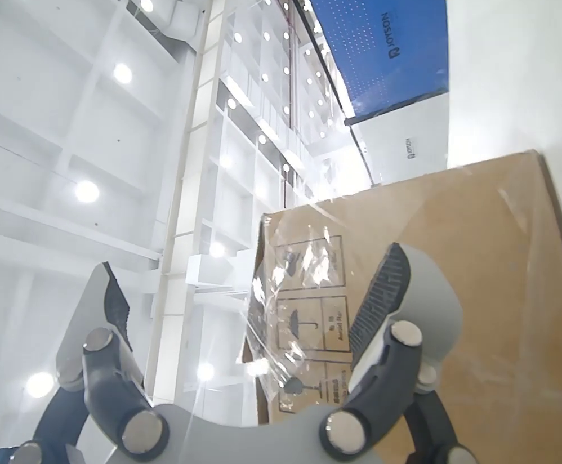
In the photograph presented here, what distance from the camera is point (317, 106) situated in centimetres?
634.8

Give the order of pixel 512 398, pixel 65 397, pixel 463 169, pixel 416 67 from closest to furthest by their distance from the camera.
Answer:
pixel 65 397 < pixel 512 398 < pixel 463 169 < pixel 416 67

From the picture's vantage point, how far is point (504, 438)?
0.110 m

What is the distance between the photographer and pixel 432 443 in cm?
7.2

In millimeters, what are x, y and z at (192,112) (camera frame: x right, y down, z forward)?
(-1462, -1922, 4373)

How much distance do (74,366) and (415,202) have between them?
0.530ft

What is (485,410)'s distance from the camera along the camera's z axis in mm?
116

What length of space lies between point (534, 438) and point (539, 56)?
0.154 m

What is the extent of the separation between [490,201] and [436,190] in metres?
0.024

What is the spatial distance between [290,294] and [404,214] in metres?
0.080

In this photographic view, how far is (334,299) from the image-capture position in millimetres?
157

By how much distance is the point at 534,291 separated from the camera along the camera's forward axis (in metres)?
0.118

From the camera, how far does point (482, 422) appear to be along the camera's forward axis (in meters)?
0.115

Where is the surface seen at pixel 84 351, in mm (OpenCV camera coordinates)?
(-55, 34, 71)

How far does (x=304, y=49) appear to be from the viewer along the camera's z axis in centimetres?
618.5

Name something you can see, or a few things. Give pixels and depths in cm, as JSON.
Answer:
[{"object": "box", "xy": [473, 304], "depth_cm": 12.7}]

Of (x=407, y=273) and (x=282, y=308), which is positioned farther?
(x=282, y=308)
